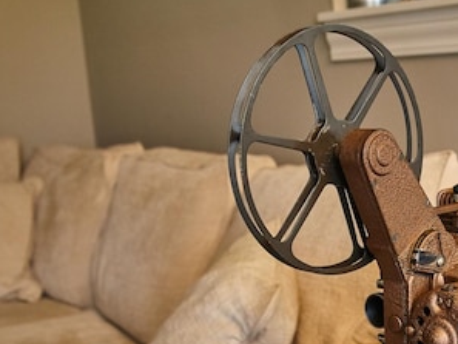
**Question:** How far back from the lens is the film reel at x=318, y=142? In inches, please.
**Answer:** 38.6 in

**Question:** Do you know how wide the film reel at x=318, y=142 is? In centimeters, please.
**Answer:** 17.3 cm

